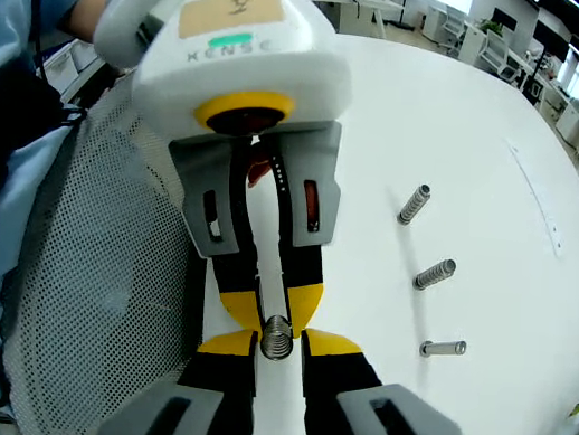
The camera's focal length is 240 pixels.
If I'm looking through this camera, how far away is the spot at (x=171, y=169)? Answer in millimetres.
approximately 264 mm
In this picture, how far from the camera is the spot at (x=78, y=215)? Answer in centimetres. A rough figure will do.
approximately 14 cm
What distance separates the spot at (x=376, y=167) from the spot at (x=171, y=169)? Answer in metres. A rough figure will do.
approximately 0.26 m
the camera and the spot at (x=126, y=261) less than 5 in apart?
no
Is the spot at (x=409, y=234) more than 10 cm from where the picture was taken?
yes
